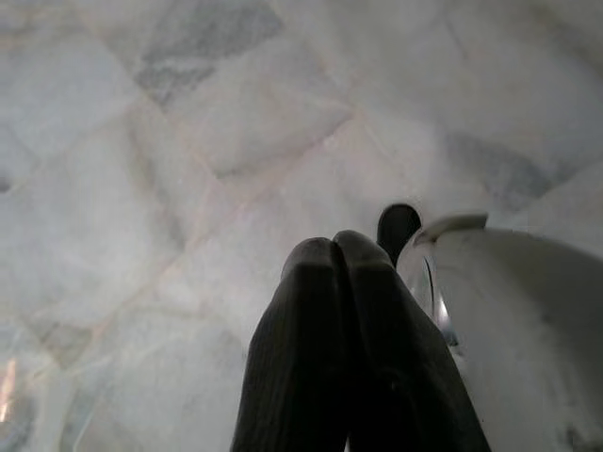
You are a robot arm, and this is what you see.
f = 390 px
How far from the camera would you say the marble floor at (141,188) is in centimeters? 66 cm
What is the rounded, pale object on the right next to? It is next to the gripper's dark fingers.
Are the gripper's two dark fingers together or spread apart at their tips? The tips of the two dark fingers are close together.
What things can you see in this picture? I can see a pale stone-patterned floor, two dark gripper fingers, a rounded whitish object and a small black rounded shape.
